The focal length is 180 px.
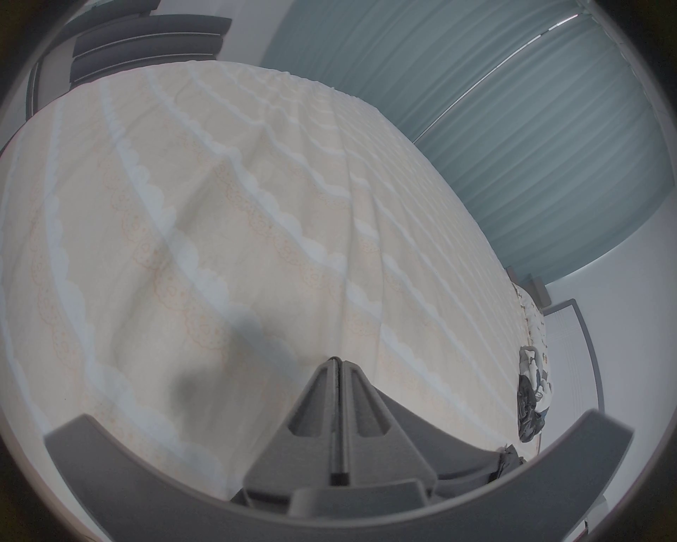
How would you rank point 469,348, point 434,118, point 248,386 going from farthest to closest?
1. point 434,118
2. point 469,348
3. point 248,386

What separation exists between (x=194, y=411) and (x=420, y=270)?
25.8cm

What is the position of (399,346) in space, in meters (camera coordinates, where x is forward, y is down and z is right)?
(0.156, 0.069, 0.056)

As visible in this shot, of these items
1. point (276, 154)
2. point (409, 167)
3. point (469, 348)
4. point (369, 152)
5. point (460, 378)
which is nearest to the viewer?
point (276, 154)

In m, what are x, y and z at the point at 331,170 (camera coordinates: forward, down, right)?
(0.209, -0.123, -0.008)

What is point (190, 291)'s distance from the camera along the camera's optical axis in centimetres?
8.6

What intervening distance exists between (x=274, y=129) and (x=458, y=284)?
38.4 cm

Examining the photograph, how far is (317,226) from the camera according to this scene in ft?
0.523

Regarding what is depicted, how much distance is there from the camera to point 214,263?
0.100m

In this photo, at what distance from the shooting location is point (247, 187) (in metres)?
0.134

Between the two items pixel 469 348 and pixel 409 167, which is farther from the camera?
pixel 409 167

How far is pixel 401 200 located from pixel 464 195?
4.319 feet

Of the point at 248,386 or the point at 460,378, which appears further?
the point at 460,378

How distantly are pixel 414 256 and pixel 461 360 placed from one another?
163mm

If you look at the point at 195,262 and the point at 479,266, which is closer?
the point at 195,262

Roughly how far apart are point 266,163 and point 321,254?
109mm

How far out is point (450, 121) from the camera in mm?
917

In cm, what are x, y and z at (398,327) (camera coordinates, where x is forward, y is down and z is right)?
(16.5, 5.4, 5.8)

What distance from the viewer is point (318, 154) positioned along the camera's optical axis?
21.4cm

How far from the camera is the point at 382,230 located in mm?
218

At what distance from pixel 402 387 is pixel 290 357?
4.13 inches

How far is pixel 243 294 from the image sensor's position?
104 millimetres

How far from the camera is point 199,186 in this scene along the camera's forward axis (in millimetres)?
109
